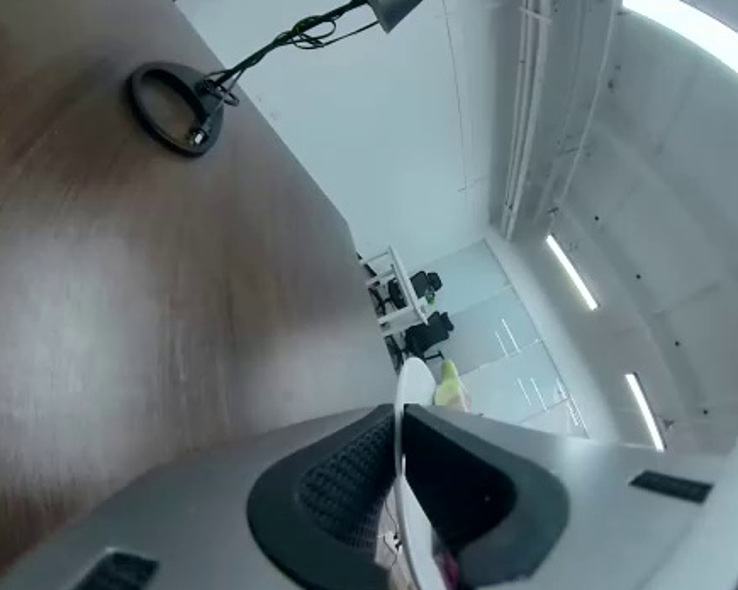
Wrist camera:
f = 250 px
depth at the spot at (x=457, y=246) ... 5.03 metres
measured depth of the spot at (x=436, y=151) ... 2.88 metres
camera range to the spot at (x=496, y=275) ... 4.20 metres
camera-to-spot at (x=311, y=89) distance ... 1.92 metres
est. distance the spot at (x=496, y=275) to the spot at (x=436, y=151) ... 2.44 metres
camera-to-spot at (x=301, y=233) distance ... 0.53 metres
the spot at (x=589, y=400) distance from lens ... 3.14 metres
